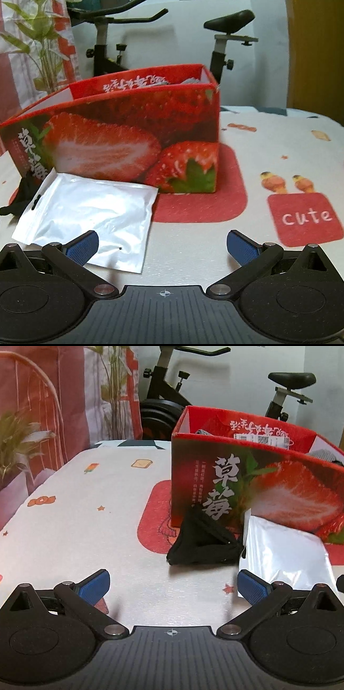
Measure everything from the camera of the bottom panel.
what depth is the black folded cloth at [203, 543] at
21.7 cm.
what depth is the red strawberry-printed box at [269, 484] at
20.3 cm.
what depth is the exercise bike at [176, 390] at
80.5 cm.
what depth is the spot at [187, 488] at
22.5 cm.
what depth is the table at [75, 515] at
28.4 cm.
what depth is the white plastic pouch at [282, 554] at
20.2 cm.
